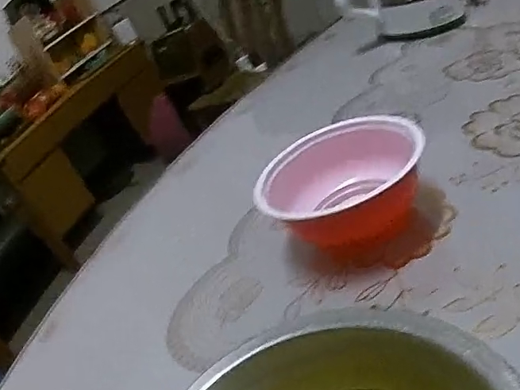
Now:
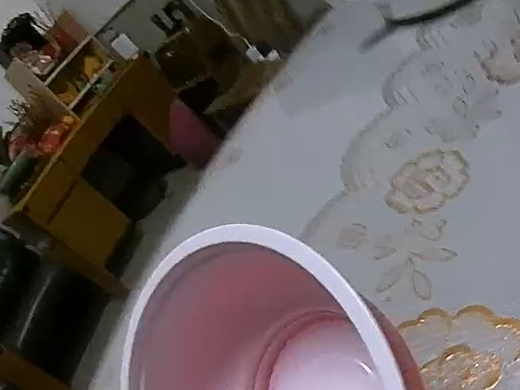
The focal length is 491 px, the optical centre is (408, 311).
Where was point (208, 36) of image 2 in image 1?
[204, 39]
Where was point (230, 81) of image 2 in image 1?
[216, 83]
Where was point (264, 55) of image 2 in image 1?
[253, 65]
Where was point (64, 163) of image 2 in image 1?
[46, 129]
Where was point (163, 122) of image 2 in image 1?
[144, 113]
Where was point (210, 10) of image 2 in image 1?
[212, 14]
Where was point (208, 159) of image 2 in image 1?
[179, 155]
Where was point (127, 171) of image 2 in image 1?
[101, 151]
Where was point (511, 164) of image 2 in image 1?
[450, 121]
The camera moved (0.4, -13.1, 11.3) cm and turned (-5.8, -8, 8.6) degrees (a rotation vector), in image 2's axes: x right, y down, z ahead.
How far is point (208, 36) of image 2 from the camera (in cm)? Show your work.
Match in image 1: (204, 39)
Lens distortion: too large to triangulate
Depth: about 207.0 cm
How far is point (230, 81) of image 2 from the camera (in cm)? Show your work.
Match in image 1: (216, 83)
Lens distortion: too large to triangulate
Depth: about 212.4 cm
